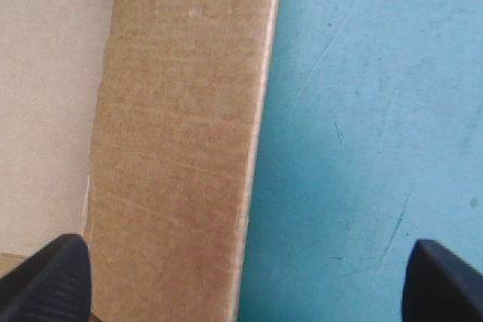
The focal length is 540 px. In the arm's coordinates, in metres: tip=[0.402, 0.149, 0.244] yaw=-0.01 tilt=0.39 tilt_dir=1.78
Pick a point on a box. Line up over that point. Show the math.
Box: at (80, 64)
Going straight down, the gripper lands at: (270, 199)
Gap right in the image ≈ -0.102 m
Gap up in the image ≈ 0.070 m
Image right, in the arm's axes = (cos(yaw), sin(yaw)) = (cos(-0.01), sin(-0.01)) = (1.000, -0.010)
Image up, in the arm's axes = (-sin(yaw), cos(yaw)) = (0.010, 1.000)
Move = gap right · image right + gap up · image up = -0.102 · (1.000, -0.010) + 0.070 · (0.010, 1.000) = (-0.101, 0.071) m
Target = tip + move = (0.402, 0.149) + (-0.101, 0.071) = (0.301, 0.220) m
Length of the move = √((-0.101)² + 0.071²) = 0.123 m
Lined up before the move (within 0.02 m)? 0.123 ≥ 0.02, so no
